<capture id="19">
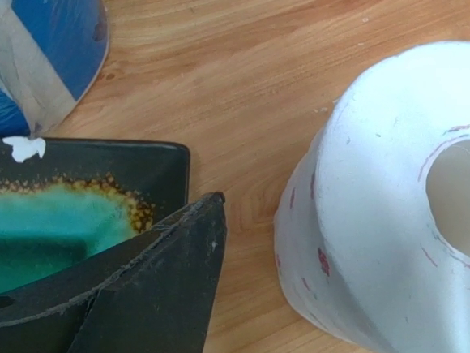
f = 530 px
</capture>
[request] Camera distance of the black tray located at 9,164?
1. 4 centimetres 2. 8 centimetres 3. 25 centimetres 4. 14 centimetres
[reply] 3
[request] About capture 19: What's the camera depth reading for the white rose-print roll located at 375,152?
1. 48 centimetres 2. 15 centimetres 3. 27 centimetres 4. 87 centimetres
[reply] 2
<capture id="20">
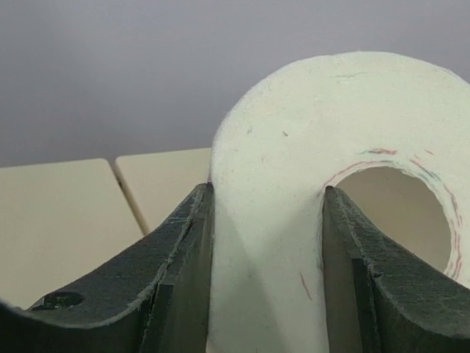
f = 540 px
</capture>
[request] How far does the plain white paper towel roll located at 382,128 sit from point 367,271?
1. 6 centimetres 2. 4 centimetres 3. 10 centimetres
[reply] 1
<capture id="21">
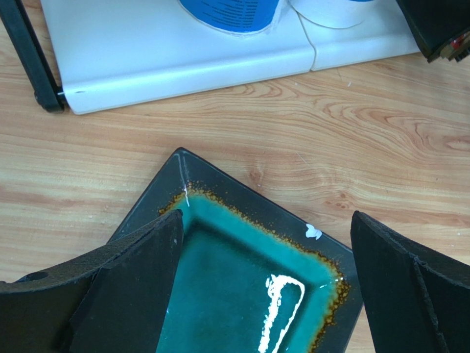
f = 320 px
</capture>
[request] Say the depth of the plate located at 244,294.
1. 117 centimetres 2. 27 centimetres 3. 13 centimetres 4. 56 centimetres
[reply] 2
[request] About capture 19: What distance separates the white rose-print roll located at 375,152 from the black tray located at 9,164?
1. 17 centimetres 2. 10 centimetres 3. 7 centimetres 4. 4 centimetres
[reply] 1
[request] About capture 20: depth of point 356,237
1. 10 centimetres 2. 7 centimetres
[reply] 1
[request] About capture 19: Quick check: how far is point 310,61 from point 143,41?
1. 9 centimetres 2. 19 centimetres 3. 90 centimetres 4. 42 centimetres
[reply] 1
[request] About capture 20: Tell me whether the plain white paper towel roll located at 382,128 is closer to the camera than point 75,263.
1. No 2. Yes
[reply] 2
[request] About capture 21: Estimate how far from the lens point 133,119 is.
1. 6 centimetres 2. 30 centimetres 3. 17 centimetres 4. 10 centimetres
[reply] 2
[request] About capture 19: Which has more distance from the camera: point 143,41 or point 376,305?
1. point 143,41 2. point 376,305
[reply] 1
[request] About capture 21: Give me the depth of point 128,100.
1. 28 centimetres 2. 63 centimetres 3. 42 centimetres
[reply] 1
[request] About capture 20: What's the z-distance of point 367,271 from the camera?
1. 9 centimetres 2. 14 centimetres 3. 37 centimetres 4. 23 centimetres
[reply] 1
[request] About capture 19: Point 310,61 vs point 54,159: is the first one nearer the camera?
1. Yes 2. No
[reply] 2
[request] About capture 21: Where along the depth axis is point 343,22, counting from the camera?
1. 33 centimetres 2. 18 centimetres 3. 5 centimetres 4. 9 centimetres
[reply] 1
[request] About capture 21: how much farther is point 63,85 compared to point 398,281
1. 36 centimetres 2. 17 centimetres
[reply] 2
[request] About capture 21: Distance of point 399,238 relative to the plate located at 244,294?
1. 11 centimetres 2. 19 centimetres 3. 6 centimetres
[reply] 2
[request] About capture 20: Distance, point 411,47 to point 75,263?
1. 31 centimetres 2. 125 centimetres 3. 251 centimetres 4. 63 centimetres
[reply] 1
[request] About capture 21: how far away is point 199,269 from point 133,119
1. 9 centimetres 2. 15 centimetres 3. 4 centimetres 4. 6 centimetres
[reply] 2
